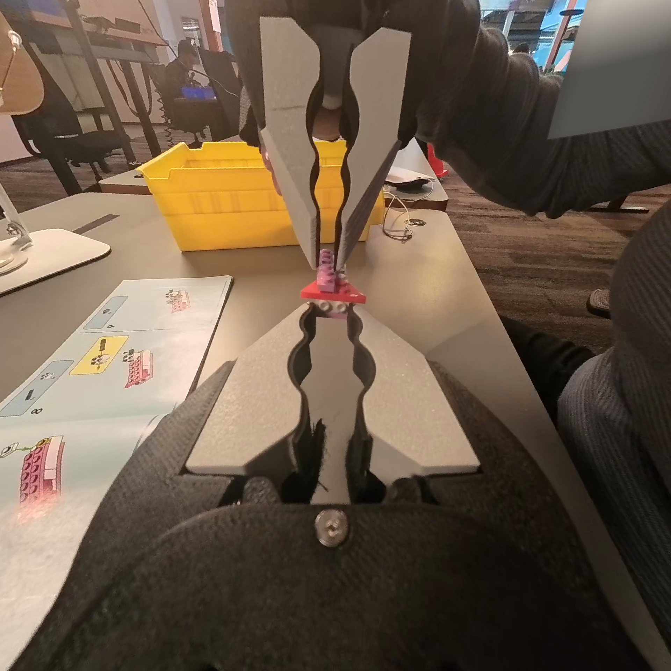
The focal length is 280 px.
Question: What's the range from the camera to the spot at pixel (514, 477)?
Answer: 2.4 in

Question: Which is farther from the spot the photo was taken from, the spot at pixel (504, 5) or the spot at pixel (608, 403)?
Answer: The spot at pixel (504, 5)

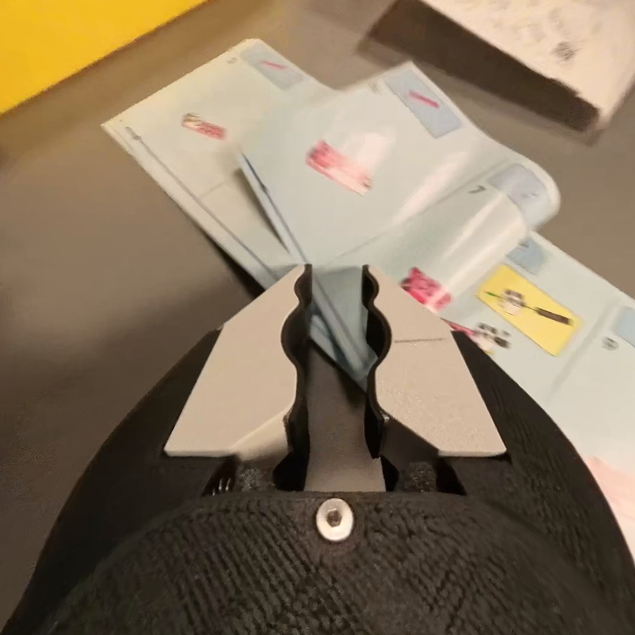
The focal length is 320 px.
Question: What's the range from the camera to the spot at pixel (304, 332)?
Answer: 6.2 in

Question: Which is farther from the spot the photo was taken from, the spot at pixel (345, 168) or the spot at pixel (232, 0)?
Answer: The spot at pixel (232, 0)

